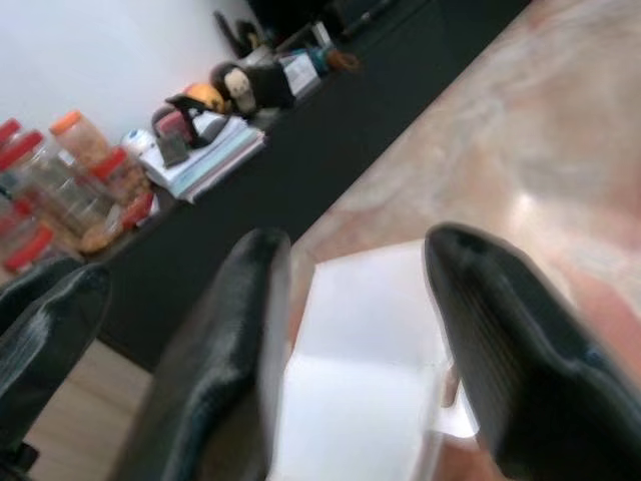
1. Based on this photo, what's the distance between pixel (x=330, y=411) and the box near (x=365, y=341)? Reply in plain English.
Pixel (x=330, y=411) and the box near (x=365, y=341) are 32 mm apart.
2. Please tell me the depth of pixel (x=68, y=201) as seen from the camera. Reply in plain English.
Measured from the camera, pixel (x=68, y=201) is 861 mm away.
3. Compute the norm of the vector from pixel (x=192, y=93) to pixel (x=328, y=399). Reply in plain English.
The straight-line distance between pixel (x=192, y=93) and pixel (x=328, y=399) is 1099 mm.
